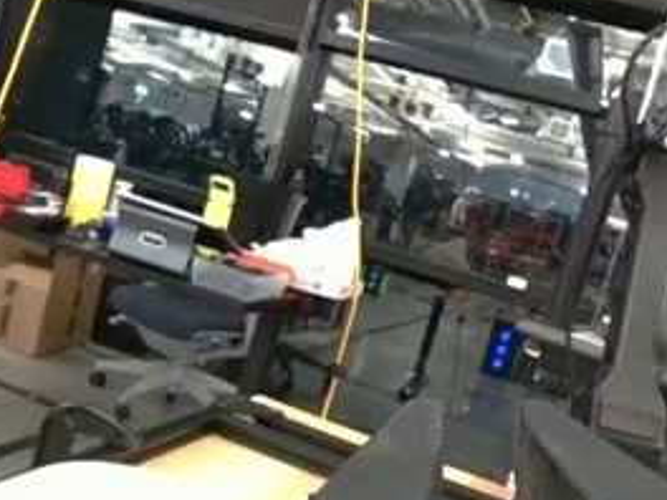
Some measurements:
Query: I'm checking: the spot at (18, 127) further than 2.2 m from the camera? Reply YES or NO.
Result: YES
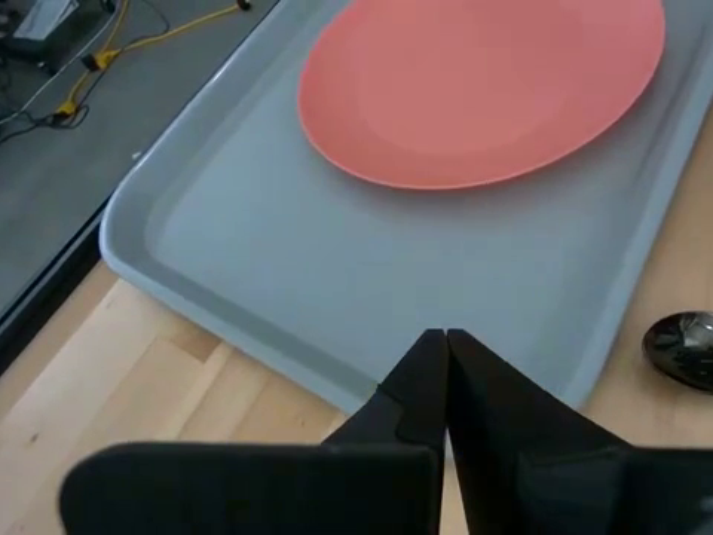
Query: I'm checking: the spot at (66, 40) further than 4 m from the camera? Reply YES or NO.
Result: NO
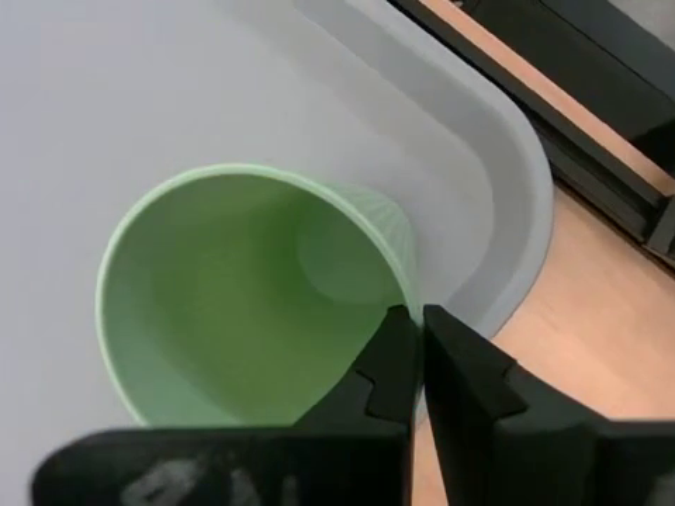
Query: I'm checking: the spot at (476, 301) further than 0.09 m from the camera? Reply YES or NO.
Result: YES
